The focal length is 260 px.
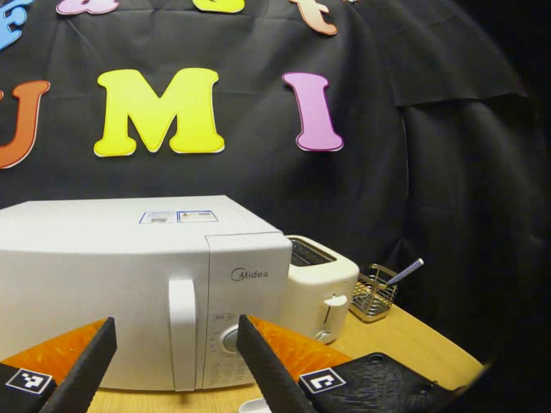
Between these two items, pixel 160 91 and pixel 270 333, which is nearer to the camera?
pixel 270 333

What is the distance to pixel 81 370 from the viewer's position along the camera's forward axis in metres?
0.061

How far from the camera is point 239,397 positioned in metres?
0.236

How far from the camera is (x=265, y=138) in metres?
0.681

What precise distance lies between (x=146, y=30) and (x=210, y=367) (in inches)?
34.87

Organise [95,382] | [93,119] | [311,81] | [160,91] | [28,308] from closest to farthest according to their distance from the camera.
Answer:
1. [95,382]
2. [28,308]
3. [93,119]
4. [160,91]
5. [311,81]

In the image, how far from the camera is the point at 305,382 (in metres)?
0.074

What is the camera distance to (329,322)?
0.334m

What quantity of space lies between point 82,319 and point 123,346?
0.051 metres

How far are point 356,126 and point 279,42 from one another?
1.293 ft

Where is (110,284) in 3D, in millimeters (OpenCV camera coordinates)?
(-121, 70, 156)

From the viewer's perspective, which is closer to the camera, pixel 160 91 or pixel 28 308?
pixel 28 308

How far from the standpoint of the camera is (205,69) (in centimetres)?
60.8

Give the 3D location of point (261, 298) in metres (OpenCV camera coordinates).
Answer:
(-0.008, 0.090, 0.211)

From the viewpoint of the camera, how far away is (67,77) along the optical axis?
42.7cm

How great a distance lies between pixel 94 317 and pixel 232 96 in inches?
26.55

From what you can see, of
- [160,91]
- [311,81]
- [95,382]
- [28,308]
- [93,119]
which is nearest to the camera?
[95,382]

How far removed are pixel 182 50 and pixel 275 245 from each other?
27.31 inches

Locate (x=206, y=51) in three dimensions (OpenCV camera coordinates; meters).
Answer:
(-0.153, -0.517, 0.606)

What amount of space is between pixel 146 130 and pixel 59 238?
0.494 meters

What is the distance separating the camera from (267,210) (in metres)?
0.696

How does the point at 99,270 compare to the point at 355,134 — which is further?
the point at 355,134

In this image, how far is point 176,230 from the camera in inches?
8.39
